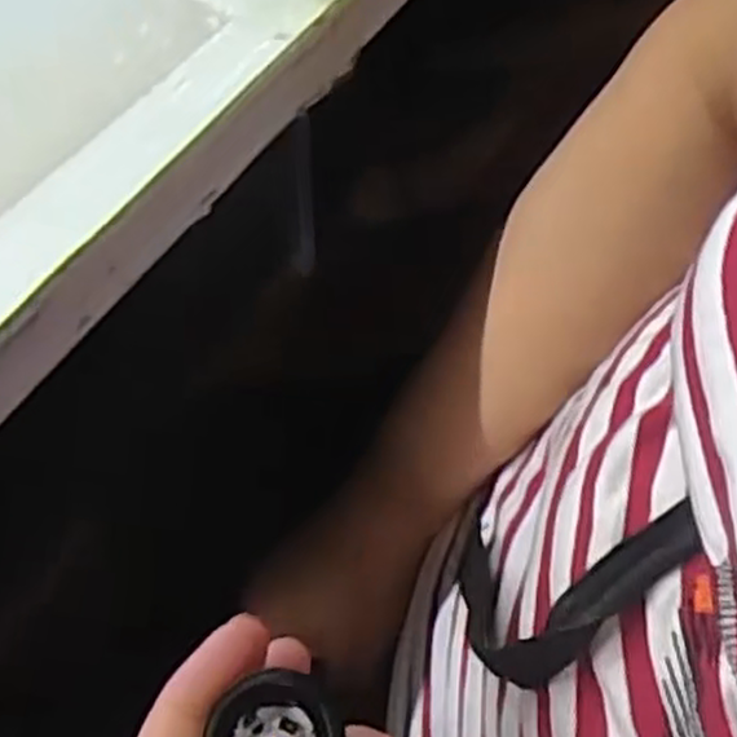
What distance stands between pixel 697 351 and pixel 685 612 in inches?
2.54

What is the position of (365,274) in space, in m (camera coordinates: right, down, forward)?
(-0.004, -0.116, 1.126)

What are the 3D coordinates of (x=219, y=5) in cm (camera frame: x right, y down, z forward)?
(-5.1, -12.3, 30.4)

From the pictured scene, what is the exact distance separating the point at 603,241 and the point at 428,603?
14.9 centimetres

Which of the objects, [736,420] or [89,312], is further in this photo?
[89,312]

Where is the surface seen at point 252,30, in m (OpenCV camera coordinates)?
(-0.039, -0.113, 0.299)

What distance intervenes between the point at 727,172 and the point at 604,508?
142 millimetres

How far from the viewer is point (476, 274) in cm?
113.6

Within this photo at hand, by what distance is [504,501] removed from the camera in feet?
1.12

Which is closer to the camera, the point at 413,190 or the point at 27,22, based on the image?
the point at 27,22

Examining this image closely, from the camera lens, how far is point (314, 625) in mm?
374

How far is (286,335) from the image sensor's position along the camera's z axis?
111.9 cm

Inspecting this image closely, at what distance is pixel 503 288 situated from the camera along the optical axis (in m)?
0.35

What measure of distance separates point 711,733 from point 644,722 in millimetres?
18

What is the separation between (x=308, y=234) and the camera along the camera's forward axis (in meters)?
1.10

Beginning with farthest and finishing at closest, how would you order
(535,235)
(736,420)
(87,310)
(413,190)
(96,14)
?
1. (413,190)
2. (535,235)
3. (96,14)
4. (87,310)
5. (736,420)

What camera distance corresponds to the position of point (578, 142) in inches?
13.45

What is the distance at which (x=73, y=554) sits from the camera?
0.92m

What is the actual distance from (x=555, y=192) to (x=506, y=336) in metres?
0.06

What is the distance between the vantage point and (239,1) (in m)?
0.30

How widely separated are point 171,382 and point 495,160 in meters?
0.46

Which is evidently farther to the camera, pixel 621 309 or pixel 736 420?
pixel 621 309

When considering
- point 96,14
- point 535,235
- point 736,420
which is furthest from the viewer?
point 535,235
